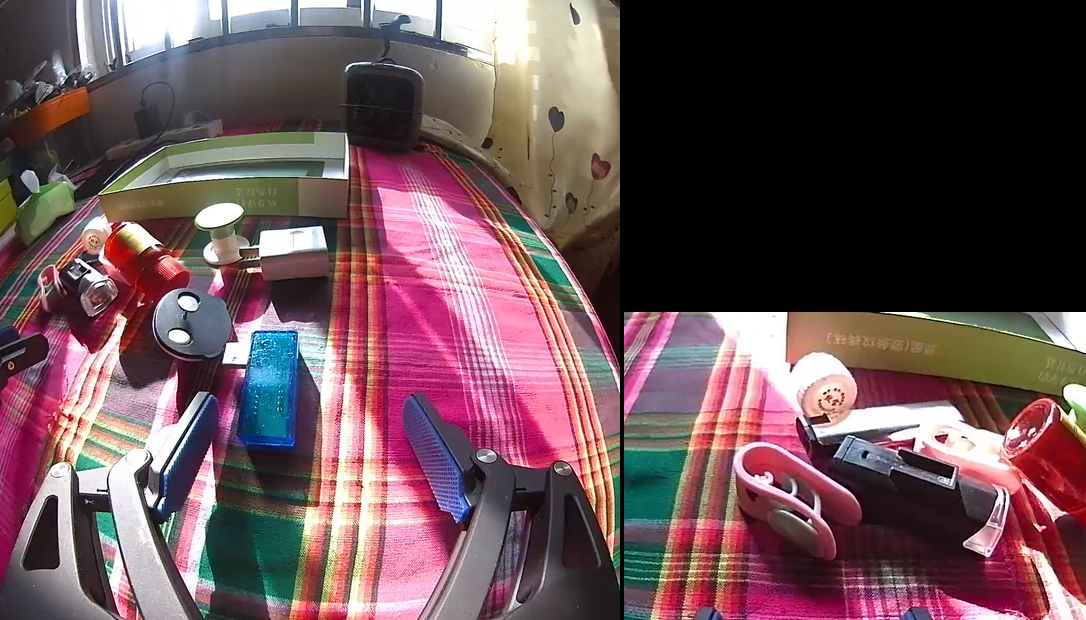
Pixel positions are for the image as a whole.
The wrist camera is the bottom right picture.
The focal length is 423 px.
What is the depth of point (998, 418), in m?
0.205
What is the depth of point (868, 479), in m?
0.146
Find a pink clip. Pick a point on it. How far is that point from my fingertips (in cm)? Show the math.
Where the fingertips would meet: pixel (808, 618), depth: about 13.1 cm
Pink clip: pixel (788, 498), depth: about 13.8 cm
Ahead = object depth - fingertip depth = 13.8 - 13.1 = 0.7 cm
Right of the fingertips: about -0.7 cm
Down from the fingertips: about -3.8 cm
Distance = sqrt(ahead^2 + right^2 + down^2) = sqrt(0.7^2 + (-0.7)^2 + (-3.8)^2) = 3.9 cm
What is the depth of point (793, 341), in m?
0.205
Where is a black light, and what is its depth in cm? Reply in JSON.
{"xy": [911, 488], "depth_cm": 14.2}
